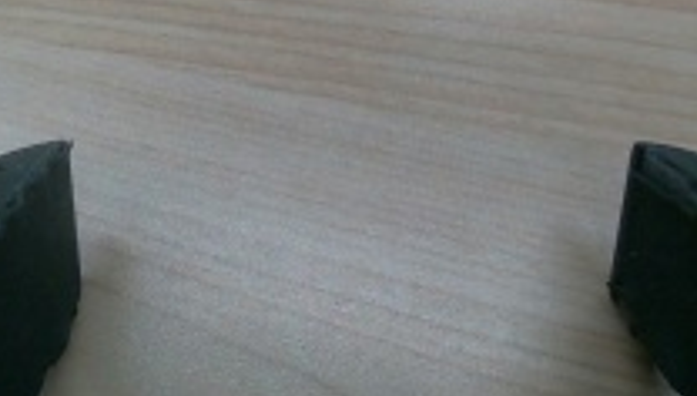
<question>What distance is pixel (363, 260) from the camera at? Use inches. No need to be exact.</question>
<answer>Pixel (363, 260) appears at a camera distance of 4 in.</answer>
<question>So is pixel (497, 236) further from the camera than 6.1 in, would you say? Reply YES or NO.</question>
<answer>NO</answer>
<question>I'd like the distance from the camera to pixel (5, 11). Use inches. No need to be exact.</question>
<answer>The depth of pixel (5, 11) is 5 in.</answer>
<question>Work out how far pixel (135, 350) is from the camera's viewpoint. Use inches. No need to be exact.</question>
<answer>The distance from the camera to pixel (135, 350) is 4 in.</answer>
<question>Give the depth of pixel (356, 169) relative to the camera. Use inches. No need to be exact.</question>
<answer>Looking through the camera, pixel (356, 169) is about 4 in away.</answer>
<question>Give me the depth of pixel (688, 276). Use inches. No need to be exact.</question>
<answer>From where the picture was taken, pixel (688, 276) is about 3 in away.</answer>
